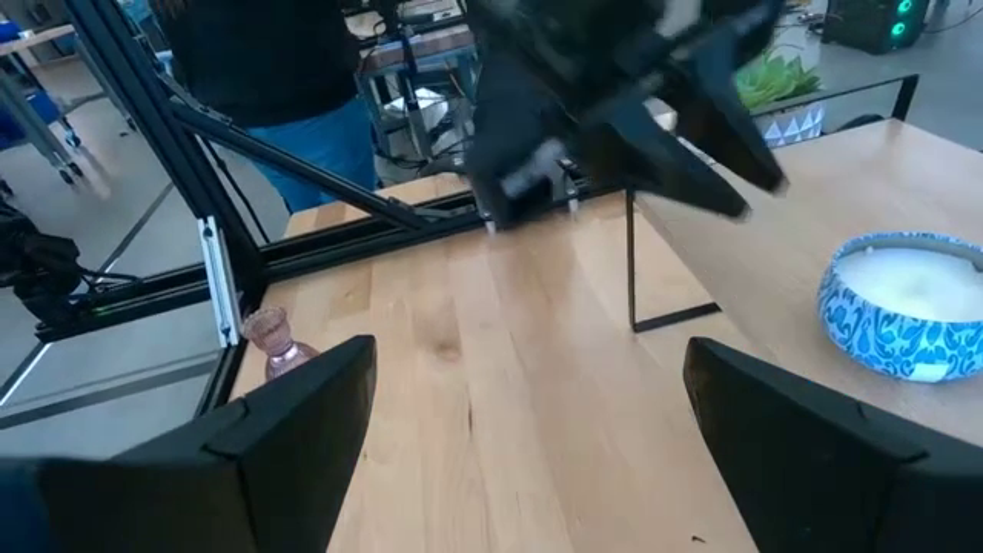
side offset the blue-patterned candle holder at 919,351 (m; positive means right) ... 0.146
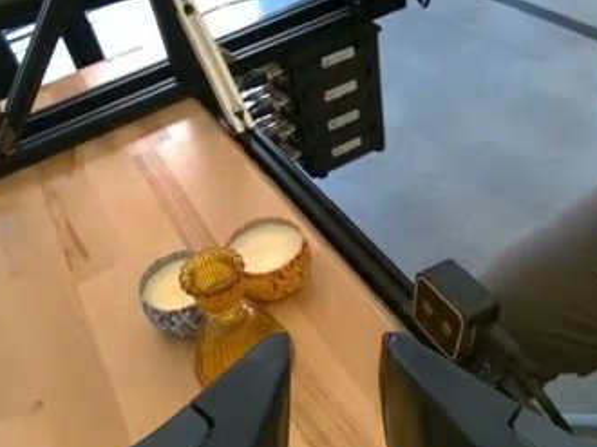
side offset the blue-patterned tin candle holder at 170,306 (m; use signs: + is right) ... -0.088
